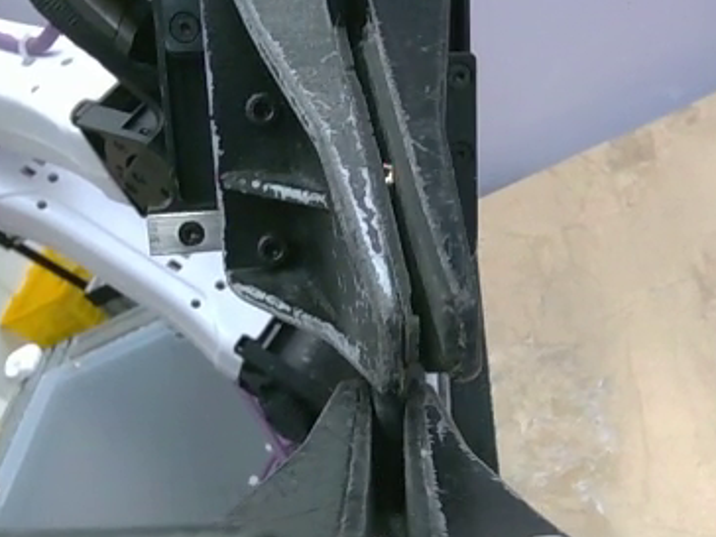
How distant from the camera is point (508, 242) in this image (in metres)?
0.66

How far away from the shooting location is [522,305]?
594mm

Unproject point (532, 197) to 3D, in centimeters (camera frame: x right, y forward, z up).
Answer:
(15.5, 68.3, 6.2)

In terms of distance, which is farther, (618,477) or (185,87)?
(618,477)

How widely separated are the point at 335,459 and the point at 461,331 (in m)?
0.02

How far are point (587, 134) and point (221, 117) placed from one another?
1.966ft

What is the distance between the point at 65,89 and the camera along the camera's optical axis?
1.114 ft

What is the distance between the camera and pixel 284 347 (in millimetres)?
458

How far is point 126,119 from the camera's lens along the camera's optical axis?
30.2cm

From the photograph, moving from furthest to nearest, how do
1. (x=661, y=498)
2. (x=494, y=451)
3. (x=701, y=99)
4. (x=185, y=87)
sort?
(x=701, y=99), (x=494, y=451), (x=661, y=498), (x=185, y=87)

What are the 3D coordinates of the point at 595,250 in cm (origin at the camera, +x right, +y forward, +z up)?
(18.4, 59.2, 1.3)

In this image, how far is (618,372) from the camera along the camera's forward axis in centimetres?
49.8

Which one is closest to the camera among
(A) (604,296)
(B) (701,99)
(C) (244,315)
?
(C) (244,315)

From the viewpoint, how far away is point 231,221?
0.16 metres

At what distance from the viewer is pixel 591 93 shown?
0.68 metres

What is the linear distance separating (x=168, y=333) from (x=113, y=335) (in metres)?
0.10

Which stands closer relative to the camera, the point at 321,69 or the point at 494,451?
the point at 321,69

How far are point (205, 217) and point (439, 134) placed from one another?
0.242ft

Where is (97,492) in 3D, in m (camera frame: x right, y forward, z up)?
(-0.244, 0.729, -0.211)

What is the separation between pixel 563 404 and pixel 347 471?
0.44 metres

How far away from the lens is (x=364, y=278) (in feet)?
0.35

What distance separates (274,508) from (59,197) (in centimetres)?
42.0

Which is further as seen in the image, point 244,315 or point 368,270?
point 244,315
